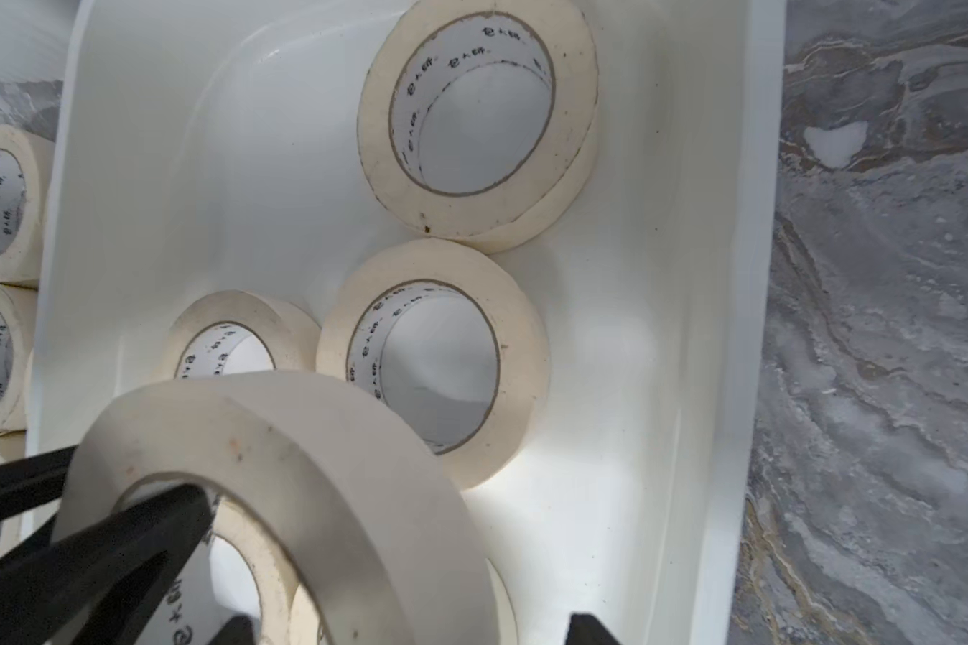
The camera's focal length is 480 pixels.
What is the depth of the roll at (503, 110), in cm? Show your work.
Actual size ≈ 12.0 cm
Edge pixels: (369, 70), (597, 138)
Size in pixels = √((597 − 369)² + (138 − 70)²) = 238 px
Depth = focal length × actual size ÷ size in pixels = 480 × 12.0 ÷ 238 = 24.2 cm
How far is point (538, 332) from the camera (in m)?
0.221
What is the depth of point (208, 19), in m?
0.314
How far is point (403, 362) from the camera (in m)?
0.278
